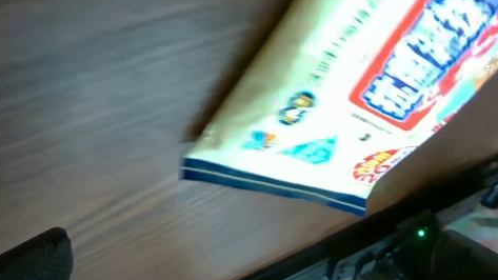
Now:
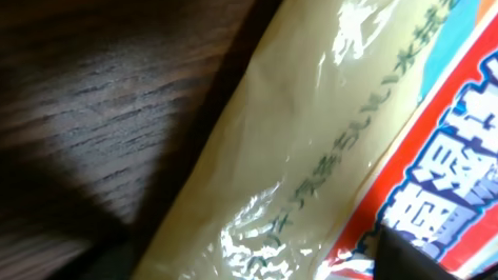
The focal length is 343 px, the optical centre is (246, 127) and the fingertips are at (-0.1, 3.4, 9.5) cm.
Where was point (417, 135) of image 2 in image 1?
[412, 13]
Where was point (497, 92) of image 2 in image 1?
out of view
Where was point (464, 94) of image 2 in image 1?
out of view
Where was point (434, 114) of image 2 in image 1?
out of view
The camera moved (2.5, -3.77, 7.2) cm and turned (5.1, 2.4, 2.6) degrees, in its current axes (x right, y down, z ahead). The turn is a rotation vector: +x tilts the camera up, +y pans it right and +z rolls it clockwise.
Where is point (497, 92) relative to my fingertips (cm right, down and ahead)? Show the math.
Same point in image 1: out of view, so can't triangulate
Estimated depth ≈ 8.0 cm
Right of the camera = (x − centre x) × depth ÷ focal length = (497 − 246) × 8.0 ÷ 343 = 5.9 cm
Down from the camera = (y − centre y) × depth ÷ focal length = (92 − 127) × 8.0 ÷ 343 = -0.8 cm
Offset = (right, down, depth) − fingertips = (5.9, -0.8, 8.0) − (-0.1, 3.4, 9.5) = (6.0, -4.2, -1.5) cm
Between the fingers? no
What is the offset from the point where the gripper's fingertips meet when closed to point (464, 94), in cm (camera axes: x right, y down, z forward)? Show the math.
Same point in image 1: out of view, so can't triangulate
Estimated depth ≈ 8.0 cm
Right of the camera = (x − centre x) × depth ÷ focal length = (464 − 246) × 8.0 ÷ 343 = 5.1 cm
Down from the camera = (y − centre y) × depth ÷ focal length = (94 − 127) × 8.0 ÷ 343 = -0.8 cm
Offset = (right, down, depth) − fingertips = (5.1, -0.8, 8.0) − (-0.1, 3.4, 9.5) = (5.2, -4.2, -1.5) cm
Between the fingers? no
